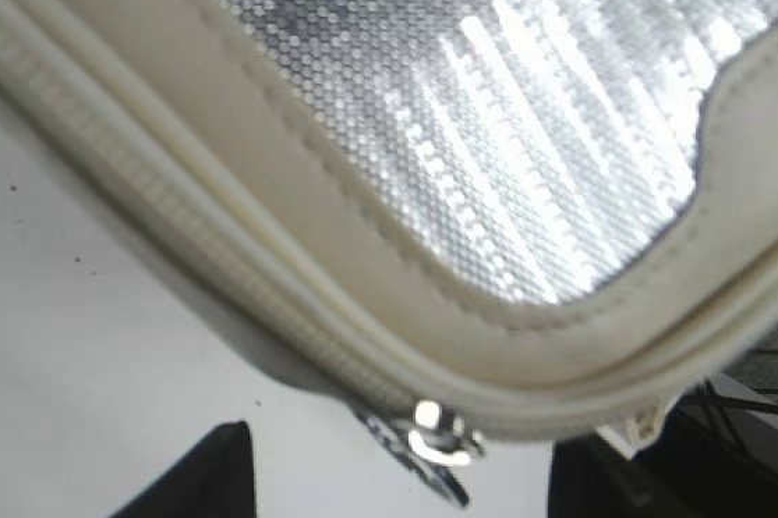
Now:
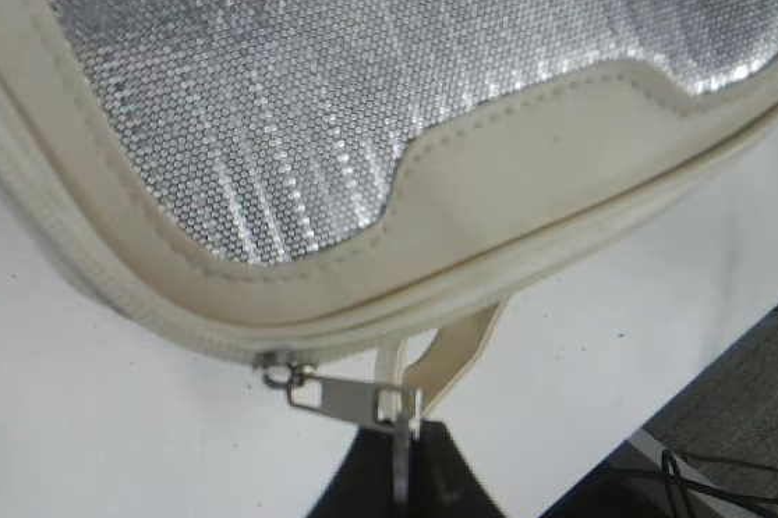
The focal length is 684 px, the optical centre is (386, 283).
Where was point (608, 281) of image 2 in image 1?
hidden
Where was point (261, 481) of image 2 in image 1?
[295, 501]
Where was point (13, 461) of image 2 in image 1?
out of view
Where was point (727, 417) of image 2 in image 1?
hidden
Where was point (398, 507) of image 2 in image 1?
on the gripper
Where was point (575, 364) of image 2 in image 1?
hidden
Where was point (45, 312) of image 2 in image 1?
[10, 356]
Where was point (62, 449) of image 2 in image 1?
[61, 507]
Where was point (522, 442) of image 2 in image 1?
hidden
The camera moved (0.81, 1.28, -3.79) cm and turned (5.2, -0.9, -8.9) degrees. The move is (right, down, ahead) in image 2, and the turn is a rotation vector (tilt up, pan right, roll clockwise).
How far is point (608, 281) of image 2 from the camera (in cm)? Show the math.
Same point in image 1: hidden, so can't triangulate
Depth ≈ 29.5 cm
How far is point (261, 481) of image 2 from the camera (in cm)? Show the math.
Same point in image 1: (295, 501)
Lens distortion: small
Without the rotation = (295, 501) rotated by (-5.2, 0.9, 8.9) degrees = (265, 554)
Shift in y = 554 - 481 = 73 px
Pixels from centre = 554 - 283 = 271 px
Depth = (focal length * move down - pixels from centre * move ahead) / shift = (684 * 1.28 - 271 * (-3.79)) / 73 = (875.52 - (-1027.09)) / 73 = 1902.61 / 73 = 26.1 cm
